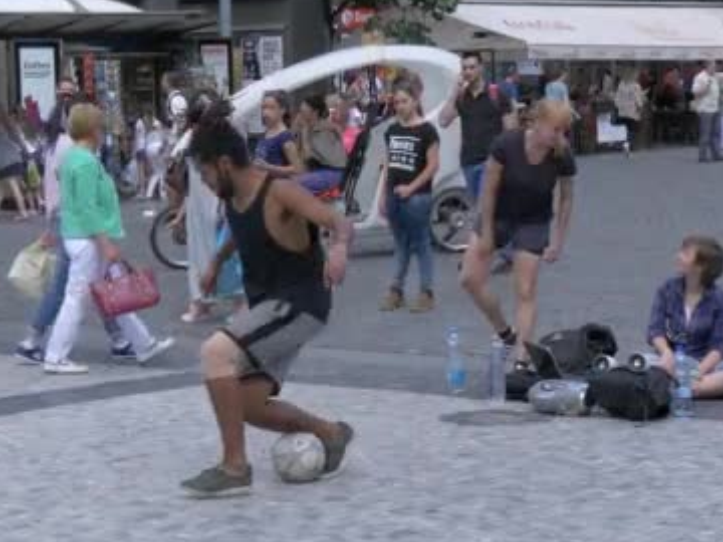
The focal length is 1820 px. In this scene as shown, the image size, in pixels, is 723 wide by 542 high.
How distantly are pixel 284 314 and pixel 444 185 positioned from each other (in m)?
9.92

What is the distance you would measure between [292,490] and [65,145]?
5.38 m

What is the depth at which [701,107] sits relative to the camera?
30634mm

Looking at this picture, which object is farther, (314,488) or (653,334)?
(653,334)

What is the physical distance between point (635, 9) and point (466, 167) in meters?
23.7

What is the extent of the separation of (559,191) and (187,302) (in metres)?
4.75

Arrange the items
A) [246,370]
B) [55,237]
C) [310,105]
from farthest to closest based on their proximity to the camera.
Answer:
[310,105] > [55,237] > [246,370]

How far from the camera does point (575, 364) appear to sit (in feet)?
32.4

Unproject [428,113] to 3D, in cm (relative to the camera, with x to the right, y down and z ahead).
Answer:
(65, -152, 1753)

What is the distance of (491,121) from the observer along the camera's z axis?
16.7 metres

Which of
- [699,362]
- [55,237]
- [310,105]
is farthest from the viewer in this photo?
[310,105]

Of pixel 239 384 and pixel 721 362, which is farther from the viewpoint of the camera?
pixel 721 362

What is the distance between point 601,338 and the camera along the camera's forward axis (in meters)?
10.1

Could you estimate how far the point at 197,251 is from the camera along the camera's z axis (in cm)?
1309

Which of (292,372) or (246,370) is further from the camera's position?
(292,372)

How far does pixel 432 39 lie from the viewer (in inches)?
1400

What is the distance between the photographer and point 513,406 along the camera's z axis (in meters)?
9.61

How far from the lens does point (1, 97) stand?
2639 centimetres

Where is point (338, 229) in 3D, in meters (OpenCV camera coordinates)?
(-0.09, -0.17, 7.35)

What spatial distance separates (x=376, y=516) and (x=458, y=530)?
402 mm

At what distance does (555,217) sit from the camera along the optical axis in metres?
10.6

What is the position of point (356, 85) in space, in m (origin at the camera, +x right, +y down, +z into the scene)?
(-0.08, -2.89, 28.37)

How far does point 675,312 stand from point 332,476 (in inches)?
106
